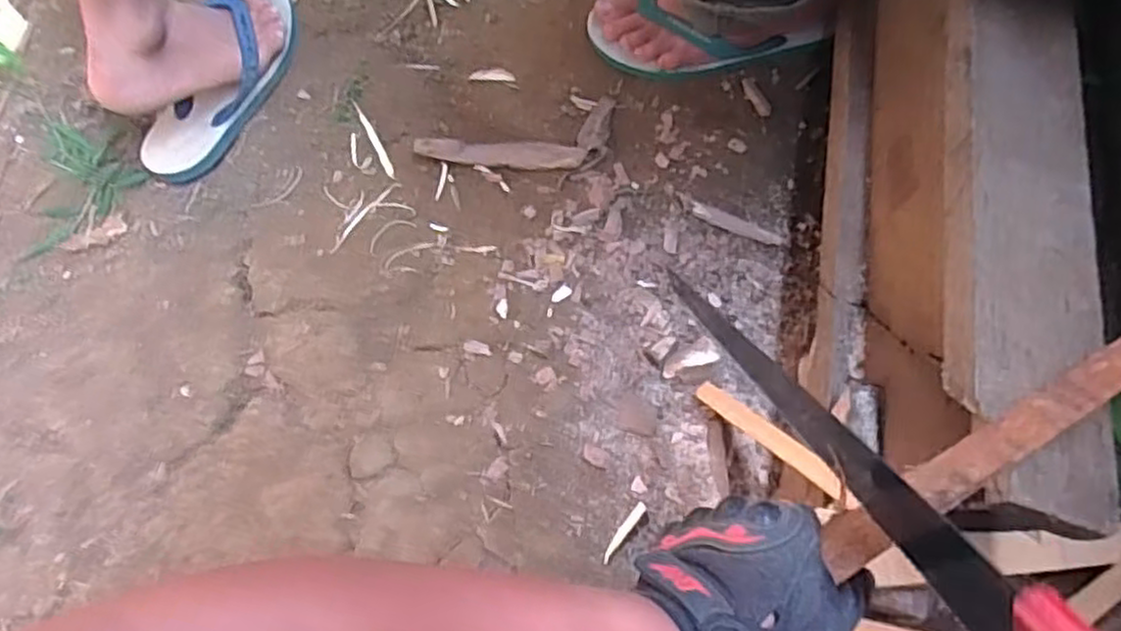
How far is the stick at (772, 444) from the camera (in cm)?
60.1
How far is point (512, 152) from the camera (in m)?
0.747
